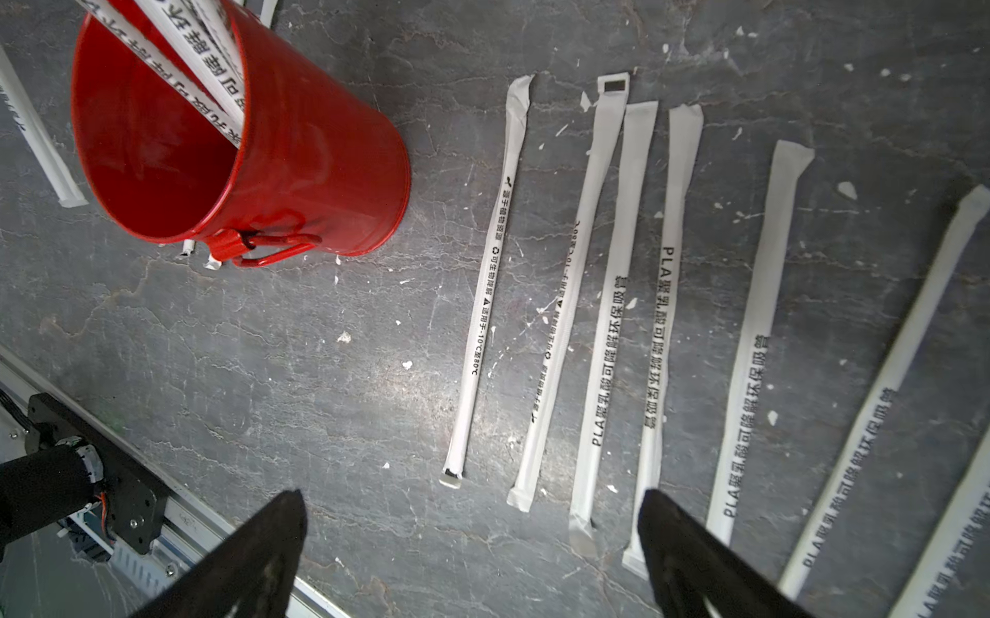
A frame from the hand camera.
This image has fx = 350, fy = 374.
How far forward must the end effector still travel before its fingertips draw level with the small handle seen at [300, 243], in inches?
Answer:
3.8
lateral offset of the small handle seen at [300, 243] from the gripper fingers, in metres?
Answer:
left 0.085
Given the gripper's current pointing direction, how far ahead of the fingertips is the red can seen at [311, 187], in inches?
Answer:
3.7
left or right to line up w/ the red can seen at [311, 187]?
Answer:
left
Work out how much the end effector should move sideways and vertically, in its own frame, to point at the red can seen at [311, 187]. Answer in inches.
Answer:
left 2.9, then up 2.6
